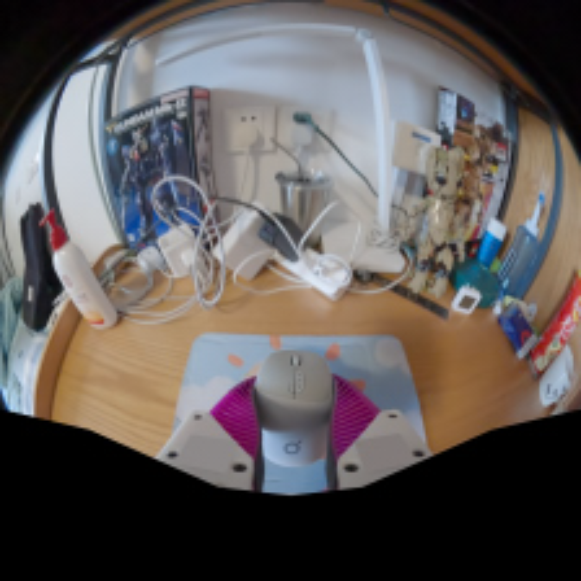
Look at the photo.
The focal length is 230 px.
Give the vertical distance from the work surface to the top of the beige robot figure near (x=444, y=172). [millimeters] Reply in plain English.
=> Measured up from the work surface, the highest point of the beige robot figure near (x=444, y=172) is at 223 millimetres.
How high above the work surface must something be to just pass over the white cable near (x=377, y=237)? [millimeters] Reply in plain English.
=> Measured up from the work surface, the highest point of the white cable near (x=377, y=237) is at 49 millimetres.
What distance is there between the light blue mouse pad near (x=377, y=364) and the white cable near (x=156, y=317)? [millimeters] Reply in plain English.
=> The direct distance between the light blue mouse pad near (x=377, y=364) and the white cable near (x=156, y=317) works out to 299 millimetres.
